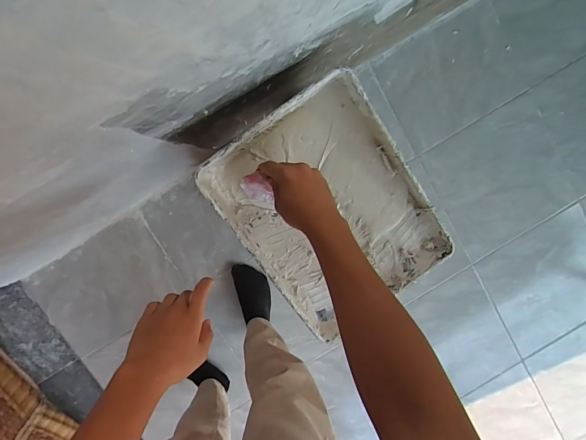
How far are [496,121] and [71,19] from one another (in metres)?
1.137

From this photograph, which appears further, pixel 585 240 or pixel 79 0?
pixel 585 240

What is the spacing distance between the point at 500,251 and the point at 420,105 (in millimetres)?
528

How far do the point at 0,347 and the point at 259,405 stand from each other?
3.040 ft

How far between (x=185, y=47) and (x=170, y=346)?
0.294 meters

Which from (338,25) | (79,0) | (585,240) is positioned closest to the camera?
(79,0)

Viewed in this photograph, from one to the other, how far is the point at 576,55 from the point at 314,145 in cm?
99.8

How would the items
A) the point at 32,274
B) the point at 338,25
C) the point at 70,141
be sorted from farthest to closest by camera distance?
1. the point at 32,274
2. the point at 338,25
3. the point at 70,141

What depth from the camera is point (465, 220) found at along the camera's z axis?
1.079 metres

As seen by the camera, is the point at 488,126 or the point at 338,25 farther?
the point at 488,126

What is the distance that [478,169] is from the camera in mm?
1057

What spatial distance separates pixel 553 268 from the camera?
3.633 feet

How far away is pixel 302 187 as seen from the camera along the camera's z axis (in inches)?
16.45

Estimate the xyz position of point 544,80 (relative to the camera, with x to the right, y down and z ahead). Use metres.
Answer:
(0.747, -0.414, 1.027)

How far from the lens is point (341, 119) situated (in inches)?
21.48

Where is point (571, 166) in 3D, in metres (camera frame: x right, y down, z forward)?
(0.853, -0.162, 1.061)

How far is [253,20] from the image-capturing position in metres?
0.281

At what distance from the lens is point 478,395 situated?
114.9 centimetres

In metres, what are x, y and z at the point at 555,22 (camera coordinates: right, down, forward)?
(0.752, -0.565, 0.993)

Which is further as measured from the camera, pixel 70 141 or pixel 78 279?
pixel 78 279

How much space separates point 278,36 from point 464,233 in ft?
3.141

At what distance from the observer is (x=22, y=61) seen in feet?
0.563

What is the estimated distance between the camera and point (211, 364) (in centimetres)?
107.2
